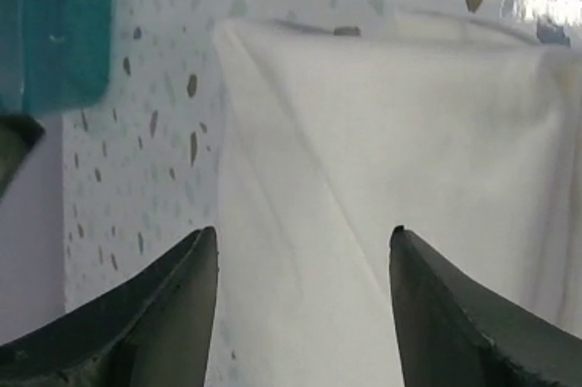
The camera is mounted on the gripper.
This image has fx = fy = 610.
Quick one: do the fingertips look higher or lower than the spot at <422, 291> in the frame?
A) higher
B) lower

A) higher

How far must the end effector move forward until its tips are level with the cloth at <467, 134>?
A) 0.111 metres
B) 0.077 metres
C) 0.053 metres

C) 0.053 metres

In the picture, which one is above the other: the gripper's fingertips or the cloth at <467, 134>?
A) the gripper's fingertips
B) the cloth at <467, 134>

B) the cloth at <467, 134>

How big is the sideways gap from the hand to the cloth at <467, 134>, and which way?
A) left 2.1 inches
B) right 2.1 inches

B) right 2.1 inches

